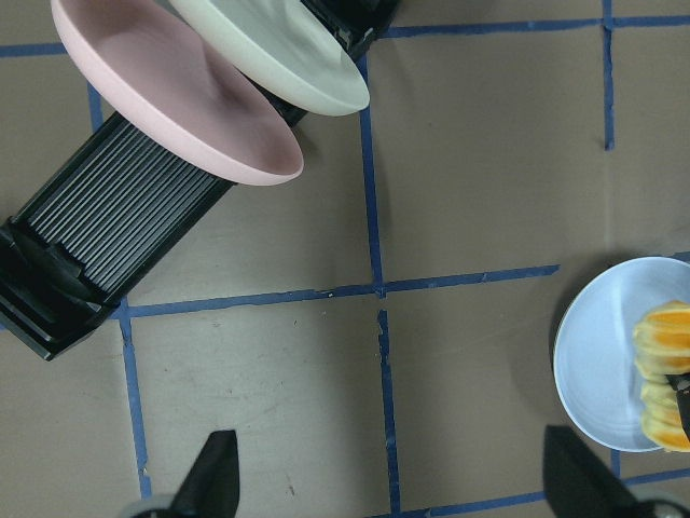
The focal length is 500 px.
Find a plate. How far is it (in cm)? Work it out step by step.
Location: (595, 371)
Opposite edges: (597, 442), (635, 259)
Size in the image = √((635 - 597)² + (442 - 259)²) = 187 px
Real size ≈ 19.3 cm
Distance from the camera = focal length · real size / size in the image = 500 · 19.3 / 187 = 51.6 cm
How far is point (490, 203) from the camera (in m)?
0.494
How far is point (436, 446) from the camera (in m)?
0.523
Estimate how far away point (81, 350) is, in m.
0.470
